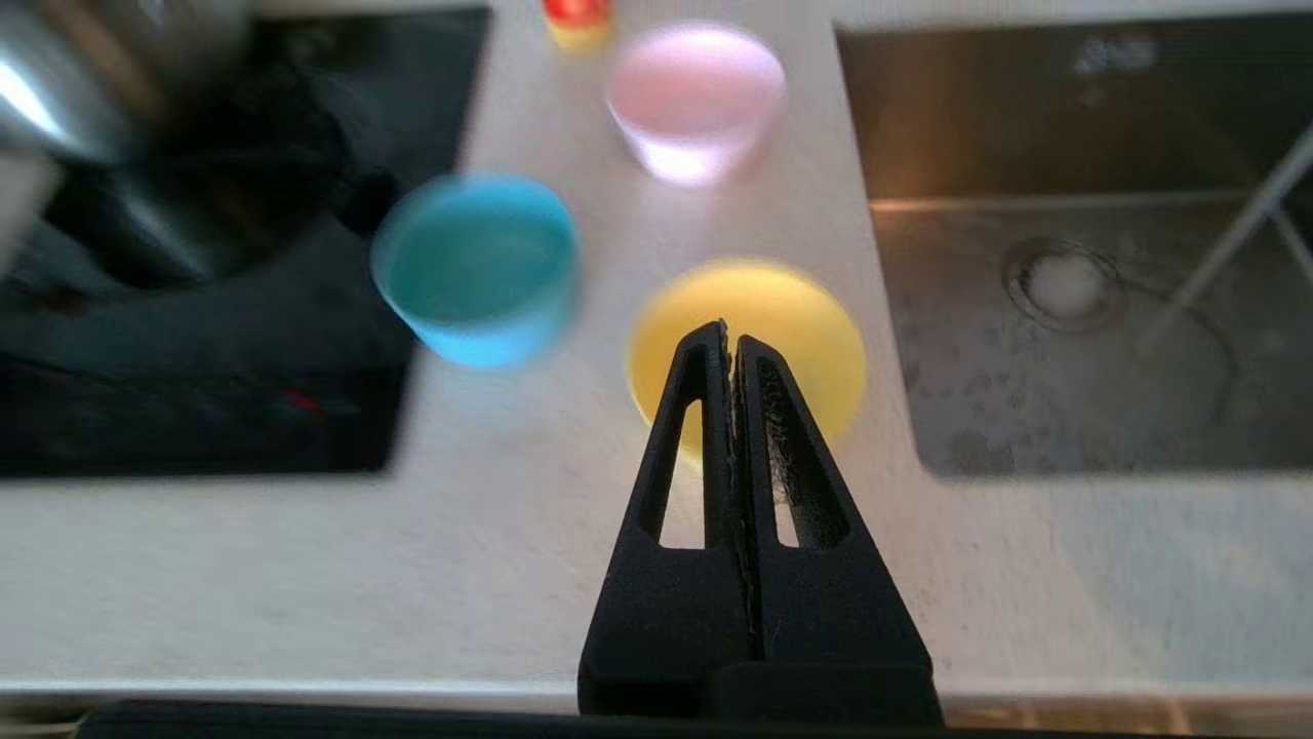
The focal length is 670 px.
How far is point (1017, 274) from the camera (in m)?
0.643
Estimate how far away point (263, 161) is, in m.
0.503
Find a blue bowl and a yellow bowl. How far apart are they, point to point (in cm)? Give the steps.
Blue bowl: pixel (476, 253), depth ≈ 43.9 cm
Yellow bowl: pixel (772, 304), depth ≈ 38.2 cm
Difference across the image ≈ 18.9 cm
Depth difference = 43.9 - 38.2 = 5.7 cm
Total distance = sqrt(difference across the image^2 + depth difference^2) = sqrt(18.9^2 + 5.7^2) = 19.7 cm
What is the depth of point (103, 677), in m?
0.330
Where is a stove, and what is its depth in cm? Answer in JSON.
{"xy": [230, 376], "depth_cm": 41.1}
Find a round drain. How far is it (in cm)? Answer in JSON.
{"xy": [1060, 278], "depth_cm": 63.8}
